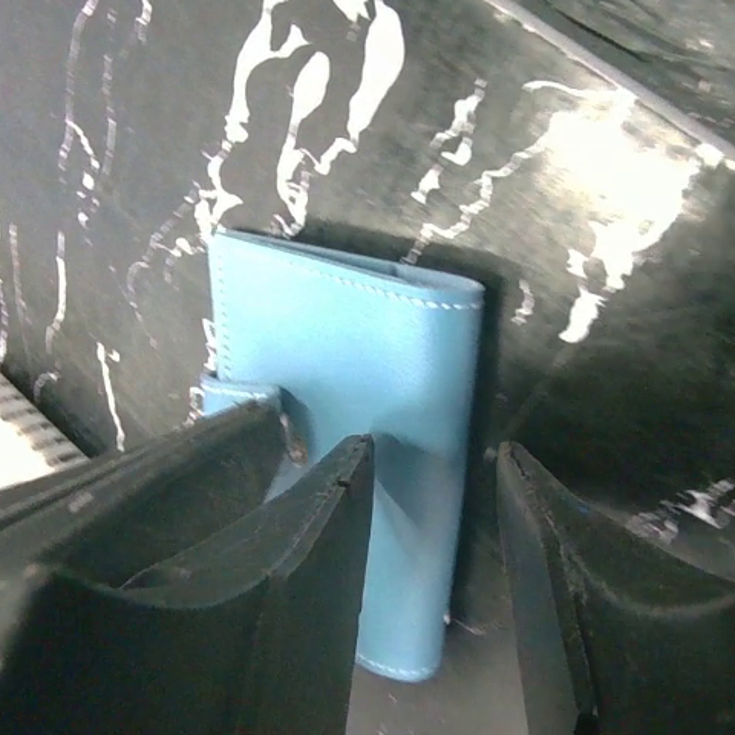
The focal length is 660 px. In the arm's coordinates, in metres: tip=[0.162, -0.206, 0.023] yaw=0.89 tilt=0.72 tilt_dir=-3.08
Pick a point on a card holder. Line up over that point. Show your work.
Card holder: at (348, 328)
Where the gripper would land: (432, 452)
Error right in the picture ≈ -0.021 m
Error up in the picture ≈ 0.027 m
Picture right, in the arm's axes = (cos(yaw), sin(yaw)) = (cos(0.89), sin(0.89)) = (0.629, 0.777)
Picture up, in the arm's axes = (-sin(yaw), cos(yaw)) = (-0.777, 0.629)
Move = error right · picture right + error up · picture up = -0.021 · (0.629, 0.777) + 0.027 · (-0.777, 0.629) = (-0.034, 0.001) m
Goal = tip + move = (0.162, -0.206) + (-0.034, 0.001) = (0.128, -0.205) m
Length of the move = √((-0.034)² + 0.001²) = 0.034 m
Already lined up (within 0.02 m)? 0.034 ≥ 0.02, so no
